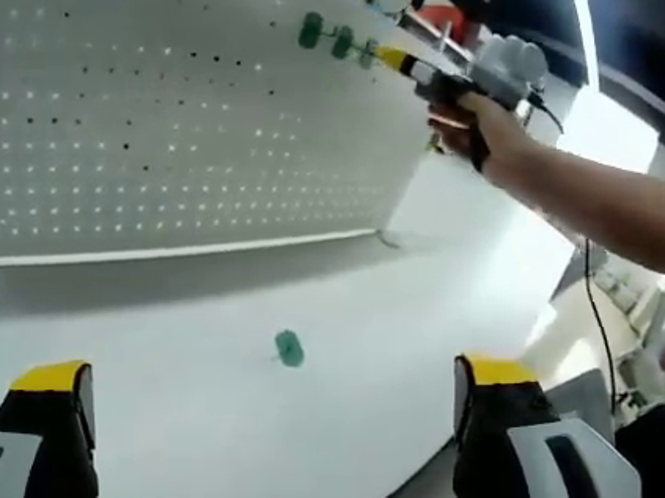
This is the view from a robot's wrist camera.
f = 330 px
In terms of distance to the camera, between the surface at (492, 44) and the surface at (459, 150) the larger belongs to the surface at (459, 150).
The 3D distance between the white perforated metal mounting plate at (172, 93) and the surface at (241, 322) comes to 26.2 centimeters.
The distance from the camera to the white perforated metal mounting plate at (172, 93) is 27.1 centimeters.
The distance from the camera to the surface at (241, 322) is 37.0 centimeters.
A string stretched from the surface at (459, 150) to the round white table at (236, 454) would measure 38.3 centimeters.
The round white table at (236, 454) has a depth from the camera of 24.3 centimeters.
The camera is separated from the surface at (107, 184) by 28.6 centimeters.
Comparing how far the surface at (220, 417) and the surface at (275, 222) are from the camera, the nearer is the surface at (220, 417).
